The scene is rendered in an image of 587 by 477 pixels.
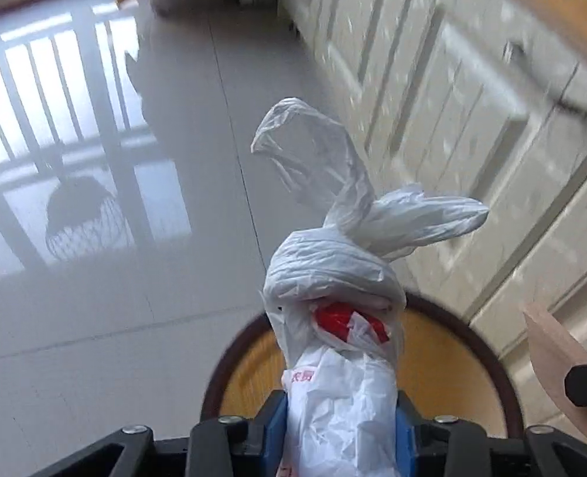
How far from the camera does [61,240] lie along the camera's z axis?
0.67 meters

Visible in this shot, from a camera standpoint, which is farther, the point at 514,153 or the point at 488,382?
the point at 514,153

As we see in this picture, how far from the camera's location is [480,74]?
0.39 metres

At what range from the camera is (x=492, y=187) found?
405 mm

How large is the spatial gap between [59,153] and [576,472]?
93.7cm

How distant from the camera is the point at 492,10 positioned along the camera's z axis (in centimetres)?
34.8

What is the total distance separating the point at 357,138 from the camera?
29.46 inches

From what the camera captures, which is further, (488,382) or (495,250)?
(495,250)

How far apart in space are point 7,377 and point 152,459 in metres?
0.60

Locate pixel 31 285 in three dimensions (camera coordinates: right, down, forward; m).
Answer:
(-0.427, 0.060, 0.616)

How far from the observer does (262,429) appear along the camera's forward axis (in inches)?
4.11

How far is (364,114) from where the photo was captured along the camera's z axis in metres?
0.70

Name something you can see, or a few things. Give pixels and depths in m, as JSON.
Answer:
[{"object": "round bin", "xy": [499, 387], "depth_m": 0.302}, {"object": "knotted white plastic bag", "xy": [341, 341], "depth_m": 0.143}]

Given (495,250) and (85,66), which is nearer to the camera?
(495,250)

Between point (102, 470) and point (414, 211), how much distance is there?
0.458ft

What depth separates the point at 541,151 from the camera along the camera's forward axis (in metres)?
0.33

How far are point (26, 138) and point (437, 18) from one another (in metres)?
0.85

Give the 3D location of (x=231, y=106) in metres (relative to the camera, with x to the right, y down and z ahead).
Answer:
(-0.133, -0.280, 0.894)
